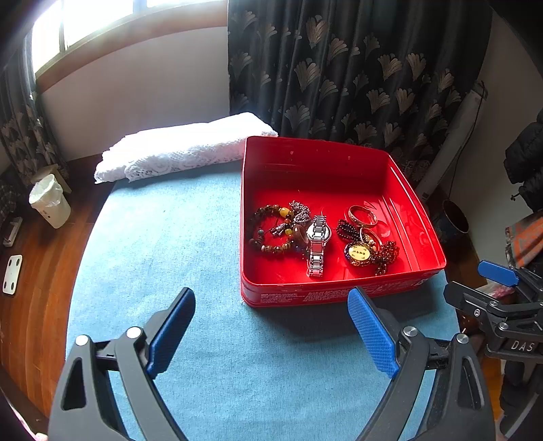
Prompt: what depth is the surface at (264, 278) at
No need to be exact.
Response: 23 cm

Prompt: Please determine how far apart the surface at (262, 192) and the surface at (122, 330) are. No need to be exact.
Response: 27 cm

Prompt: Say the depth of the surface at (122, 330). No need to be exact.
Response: 17 cm

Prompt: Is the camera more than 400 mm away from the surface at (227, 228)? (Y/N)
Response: N

